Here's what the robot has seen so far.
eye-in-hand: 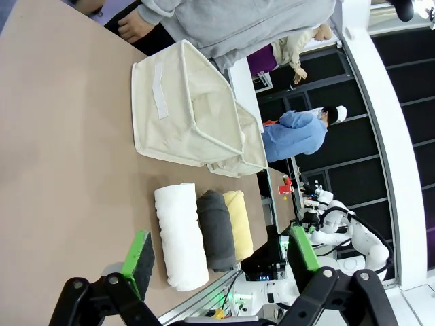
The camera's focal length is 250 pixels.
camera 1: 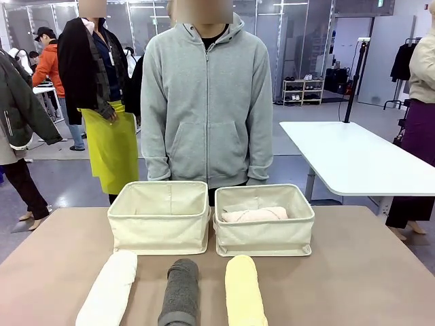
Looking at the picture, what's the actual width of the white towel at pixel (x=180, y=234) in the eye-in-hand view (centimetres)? 8.2 cm
